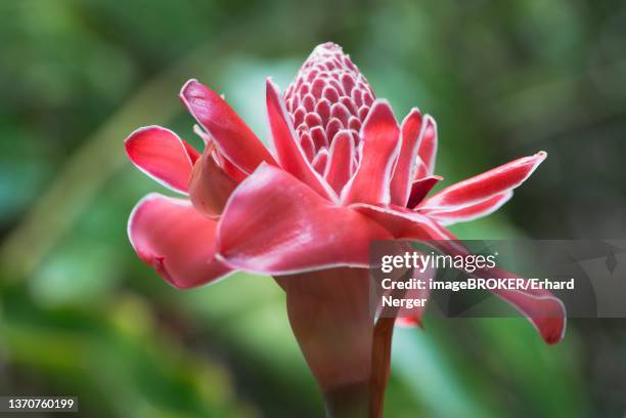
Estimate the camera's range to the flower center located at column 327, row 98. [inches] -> Approx. 16.4 inches.
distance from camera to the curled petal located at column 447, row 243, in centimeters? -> Approx. 35.1 centimeters.
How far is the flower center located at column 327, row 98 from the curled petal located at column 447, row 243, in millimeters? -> Approx. 86 millimeters.
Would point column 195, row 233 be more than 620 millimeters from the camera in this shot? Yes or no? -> No.
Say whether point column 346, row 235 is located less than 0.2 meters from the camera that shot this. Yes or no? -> No.
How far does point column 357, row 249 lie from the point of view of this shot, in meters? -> Approx. 0.333 meters.
